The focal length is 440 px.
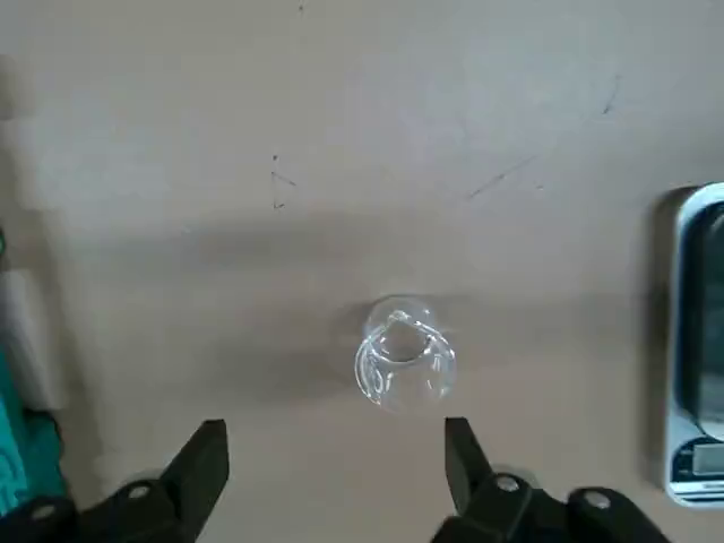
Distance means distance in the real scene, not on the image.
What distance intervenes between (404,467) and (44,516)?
23.9 cm

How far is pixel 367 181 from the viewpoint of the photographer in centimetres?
25.5

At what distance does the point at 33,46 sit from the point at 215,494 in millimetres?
267

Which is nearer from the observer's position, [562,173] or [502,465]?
[562,173]

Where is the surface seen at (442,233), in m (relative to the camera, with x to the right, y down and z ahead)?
(0.047, -0.024, 0.260)

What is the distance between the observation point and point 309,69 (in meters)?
0.242

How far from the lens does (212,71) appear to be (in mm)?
245

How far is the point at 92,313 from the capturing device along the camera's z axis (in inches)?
11.05

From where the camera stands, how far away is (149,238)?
10.53 inches

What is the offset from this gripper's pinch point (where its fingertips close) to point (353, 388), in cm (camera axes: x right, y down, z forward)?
(0.2, 2.0, 12.9)

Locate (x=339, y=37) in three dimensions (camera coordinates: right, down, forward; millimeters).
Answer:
(-13, -129, 238)

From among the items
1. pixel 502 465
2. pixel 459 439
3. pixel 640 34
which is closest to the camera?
pixel 459 439

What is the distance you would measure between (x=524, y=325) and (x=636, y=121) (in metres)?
0.131

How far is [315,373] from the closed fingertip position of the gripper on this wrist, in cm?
13.0

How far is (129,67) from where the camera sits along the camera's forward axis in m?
0.246

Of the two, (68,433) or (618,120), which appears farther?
(68,433)

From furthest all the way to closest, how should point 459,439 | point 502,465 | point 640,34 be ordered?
point 502,465, point 640,34, point 459,439

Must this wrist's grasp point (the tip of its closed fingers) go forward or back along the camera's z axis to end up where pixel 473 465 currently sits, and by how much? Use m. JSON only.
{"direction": "back", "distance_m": 0.045}

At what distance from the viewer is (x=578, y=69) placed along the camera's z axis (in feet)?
0.776

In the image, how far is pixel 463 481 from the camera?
11.4cm

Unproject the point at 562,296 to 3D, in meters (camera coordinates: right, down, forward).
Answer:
(0.121, 0.014, 0.265)

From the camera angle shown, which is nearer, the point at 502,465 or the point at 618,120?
the point at 618,120

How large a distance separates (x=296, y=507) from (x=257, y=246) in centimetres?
18.7

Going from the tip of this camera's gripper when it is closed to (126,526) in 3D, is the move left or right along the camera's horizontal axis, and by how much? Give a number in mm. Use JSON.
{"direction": "left", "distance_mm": 39}

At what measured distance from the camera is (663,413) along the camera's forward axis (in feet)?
0.910

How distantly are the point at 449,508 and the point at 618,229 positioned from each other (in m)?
0.214

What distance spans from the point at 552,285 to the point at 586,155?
0.077 metres
